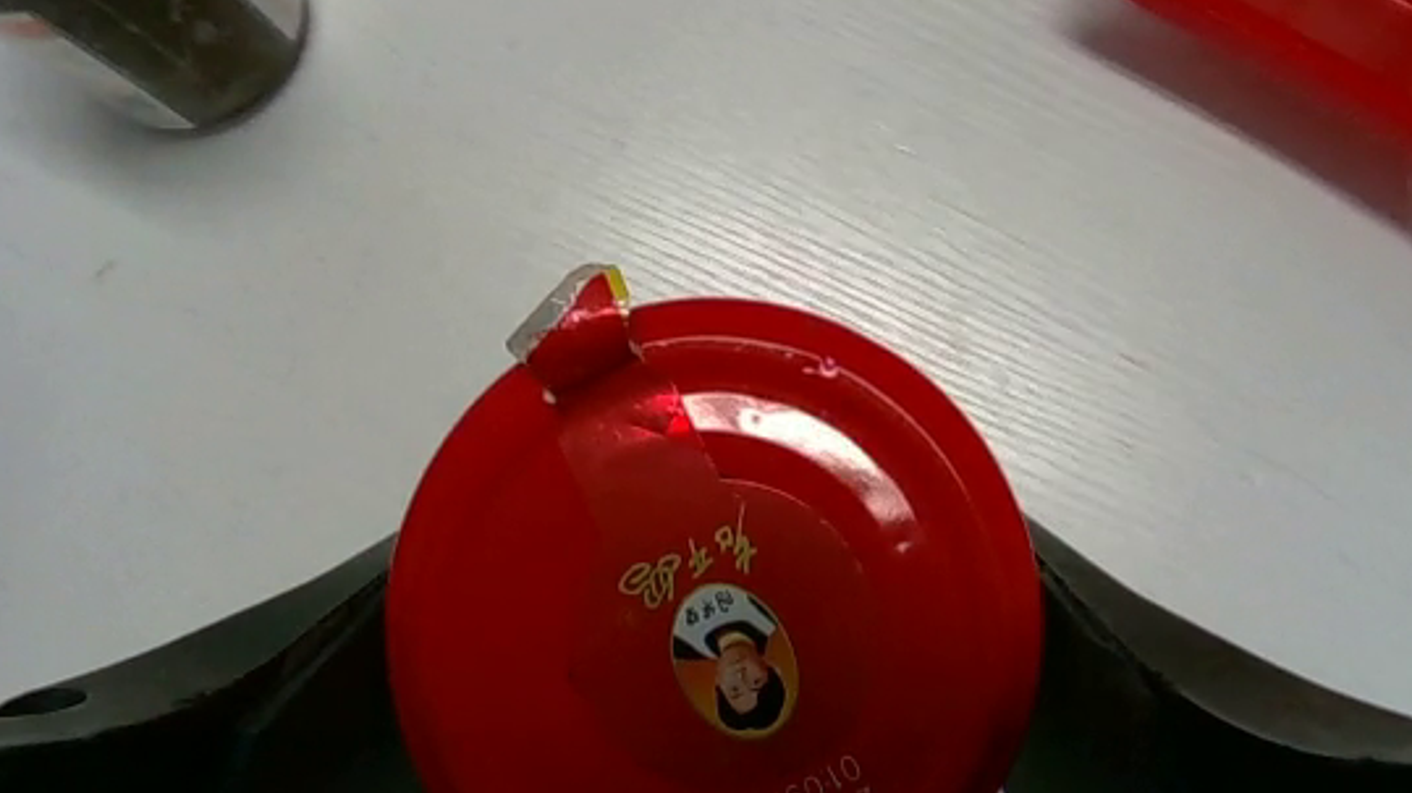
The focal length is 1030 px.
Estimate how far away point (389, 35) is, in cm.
27.2
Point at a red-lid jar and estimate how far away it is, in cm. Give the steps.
Position in the image: (716, 590)
Edge pixels: (423, 485), (1004, 775)
Apparent size = sqrt((1004 - 423)**2 + (775 - 485)**2) = 649 px
Actual size ~ 6.4 cm
Distance = focal length * actual size / apparent size = 1030 * 6.4 / 649 = 10.2 cm
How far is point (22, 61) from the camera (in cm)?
27.4
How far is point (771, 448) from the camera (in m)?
0.099
